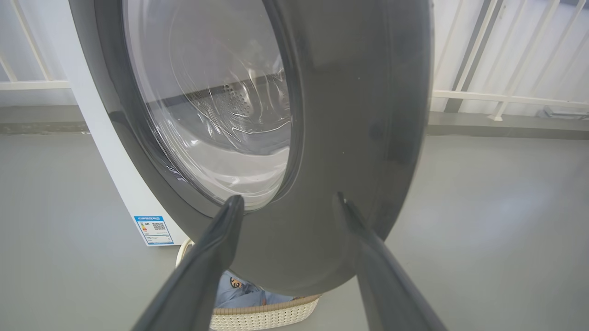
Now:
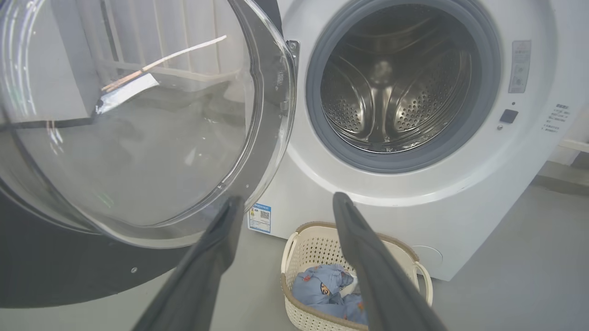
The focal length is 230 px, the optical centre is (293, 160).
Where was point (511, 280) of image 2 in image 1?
[403, 215]
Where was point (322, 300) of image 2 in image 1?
[234, 294]
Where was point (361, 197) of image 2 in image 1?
[253, 181]
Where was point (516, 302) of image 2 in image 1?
[408, 233]
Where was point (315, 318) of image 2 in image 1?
[219, 316]
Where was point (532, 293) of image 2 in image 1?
[420, 221]
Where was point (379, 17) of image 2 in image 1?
out of view
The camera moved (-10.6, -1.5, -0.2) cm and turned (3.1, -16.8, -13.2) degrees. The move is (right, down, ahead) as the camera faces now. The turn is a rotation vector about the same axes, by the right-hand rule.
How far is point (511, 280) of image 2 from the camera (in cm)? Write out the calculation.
Same point in image 1: (403, 215)
Lens distortion: too large to triangulate
Depth ≈ 61.6 cm
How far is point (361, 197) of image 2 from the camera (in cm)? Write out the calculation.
Same point in image 1: (253, 181)
Lens distortion: small
Corrected for the turn = (253, 181) rotated by (-3.1, 16.8, 13.2) degrees = (315, 191)
Disparity in x = 315 - 361 = -46 px
Pixels from centre = 315 - 293 = 22 px
Depth = (focal length × move right - pixels from centre × move ahead) / disparity = (230 × (-10.6) - 22 × (-0.2)) / (-46) = (-2438 - (-4.4)) / (-46) = -2433.6 / (-46) = 52.9 cm
